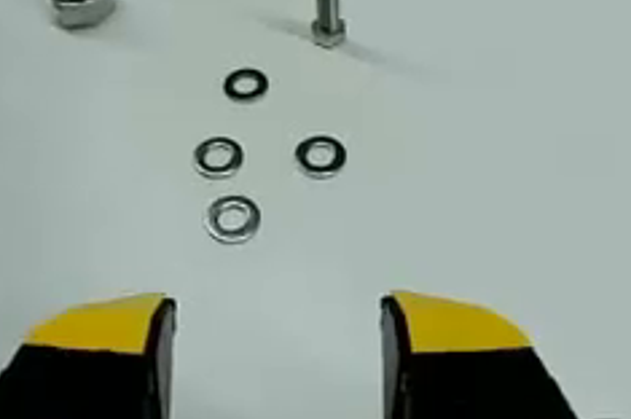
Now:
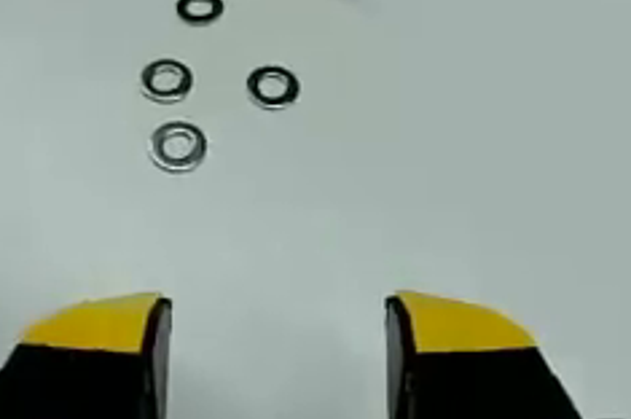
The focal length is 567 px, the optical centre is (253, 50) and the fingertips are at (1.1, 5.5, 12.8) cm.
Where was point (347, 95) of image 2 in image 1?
[394, 157]
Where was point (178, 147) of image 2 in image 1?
[233, 219]
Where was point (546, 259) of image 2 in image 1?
[595, 295]
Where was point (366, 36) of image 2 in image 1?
[408, 98]
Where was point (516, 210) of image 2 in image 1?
[564, 250]
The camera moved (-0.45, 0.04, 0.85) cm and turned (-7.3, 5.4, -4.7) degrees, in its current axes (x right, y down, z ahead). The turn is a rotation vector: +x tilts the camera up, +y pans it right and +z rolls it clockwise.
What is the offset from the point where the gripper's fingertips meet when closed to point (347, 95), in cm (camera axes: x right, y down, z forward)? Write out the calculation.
Same point in image 1: (394, 157)
Lens distortion: too large to triangulate
Depth by eye ≈ 21.1 cm
Right of the camera = (x - centre x) · depth / focal length = (347 - 253) · 21.1 / 567 = 3.5 cm
Down from the camera = (y - centre y) · depth / focal length = (95 - 50) · 21.1 / 567 = 1.7 cm
Offset = (right, down, depth) - fingertips = (3.5, 1.7, 21.1) - (1.1, 5.5, 12.8) = (2.4, -3.8, 8.3) cm
If I closed now, would that point be between the fingertips? no
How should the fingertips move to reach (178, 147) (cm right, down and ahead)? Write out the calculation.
Same point in image 1: (233, 219)
Lens distortion: small
Without the rotation = (233, 219) rotated by (7.3, -5.4, 4.7) degrees = (170, 140)
Disparity in x = 170 - 178 = -8 px, too small to triangulate
Depth by eye ≈ 19.4 cm
Right of the camera = (x - centre x) · depth / focal length = (178 - 253) · 19.4 / 567 = -2.6 cm
Down from the camera = (y - centre y) · depth / focal length = (147 - 50) · 19.4 / 567 = 3.3 cm
Offset = (right, down, depth) - fingertips = (-2.6, 3.3, 19.4) - (1.1, 5.5, 12.8) = (-3.7, -2.2, 6.6) cm
If I closed now, would that point be between the fingertips? no
